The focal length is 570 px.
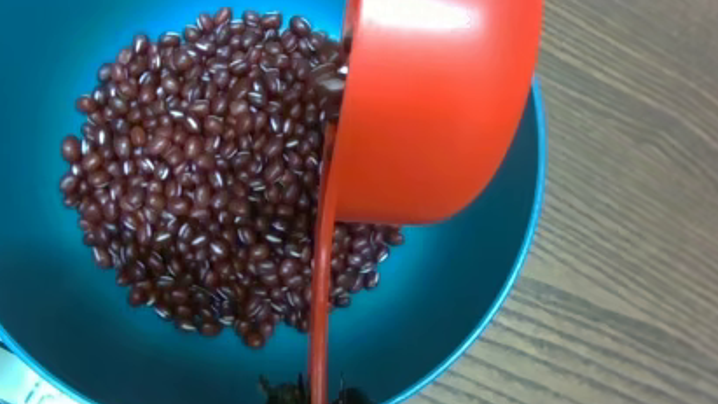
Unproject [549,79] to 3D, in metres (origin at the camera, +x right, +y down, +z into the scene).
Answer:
(0.096, -0.062, 0.290)

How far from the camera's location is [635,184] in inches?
11.38

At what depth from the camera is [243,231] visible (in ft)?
0.647

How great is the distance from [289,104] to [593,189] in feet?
0.535

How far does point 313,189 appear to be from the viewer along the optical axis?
0.677 ft

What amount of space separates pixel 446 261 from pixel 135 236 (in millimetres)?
106

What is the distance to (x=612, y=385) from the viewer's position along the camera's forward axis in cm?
27.1

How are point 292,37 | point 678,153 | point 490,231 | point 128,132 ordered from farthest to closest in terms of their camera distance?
point 678,153, point 292,37, point 128,132, point 490,231

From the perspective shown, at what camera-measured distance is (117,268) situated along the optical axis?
0.189 meters

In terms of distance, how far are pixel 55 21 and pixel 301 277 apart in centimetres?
11.6

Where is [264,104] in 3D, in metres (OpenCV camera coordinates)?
(-0.035, -0.036, 0.207)

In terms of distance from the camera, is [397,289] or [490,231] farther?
[397,289]

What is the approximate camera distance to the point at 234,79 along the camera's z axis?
0.685 ft

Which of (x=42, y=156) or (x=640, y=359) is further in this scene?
(x=640, y=359)

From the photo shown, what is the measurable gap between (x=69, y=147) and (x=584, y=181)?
0.231 m

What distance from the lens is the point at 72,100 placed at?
192mm

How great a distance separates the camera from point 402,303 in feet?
0.651

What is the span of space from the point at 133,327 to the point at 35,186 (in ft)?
0.180

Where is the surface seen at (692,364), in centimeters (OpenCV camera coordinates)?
(16.2, 7.9, 28.0)

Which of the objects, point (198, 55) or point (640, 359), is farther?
point (640, 359)

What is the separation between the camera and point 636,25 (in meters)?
0.304

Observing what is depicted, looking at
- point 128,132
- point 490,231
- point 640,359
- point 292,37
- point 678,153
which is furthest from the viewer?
point 678,153

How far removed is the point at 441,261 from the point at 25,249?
13.0cm
